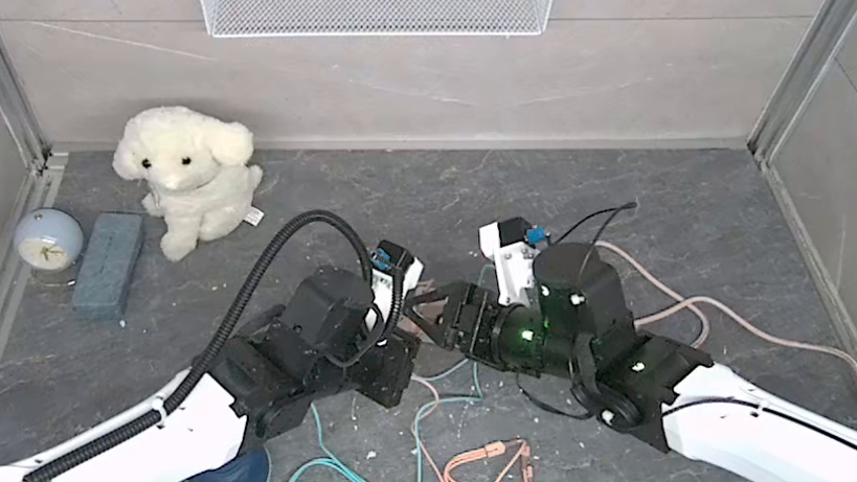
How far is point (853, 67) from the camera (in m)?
1.07
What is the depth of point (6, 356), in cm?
100.1
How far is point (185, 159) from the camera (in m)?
0.98
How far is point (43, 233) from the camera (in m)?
1.02
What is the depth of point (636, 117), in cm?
123.1
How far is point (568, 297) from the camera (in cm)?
61.3
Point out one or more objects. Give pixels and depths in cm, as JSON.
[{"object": "grey blue sponge block", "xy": [113, 248], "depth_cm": 106.7}, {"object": "small globe ball", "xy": [48, 239], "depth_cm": 102.2}]
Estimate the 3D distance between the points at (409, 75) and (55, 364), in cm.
64.3
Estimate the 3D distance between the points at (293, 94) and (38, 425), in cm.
59.2
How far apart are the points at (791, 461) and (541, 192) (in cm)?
69.8
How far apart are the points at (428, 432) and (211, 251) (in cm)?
40.6
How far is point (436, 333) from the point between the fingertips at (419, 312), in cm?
7.9
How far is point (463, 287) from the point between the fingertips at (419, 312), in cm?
9.6
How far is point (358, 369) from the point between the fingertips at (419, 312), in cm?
13.4
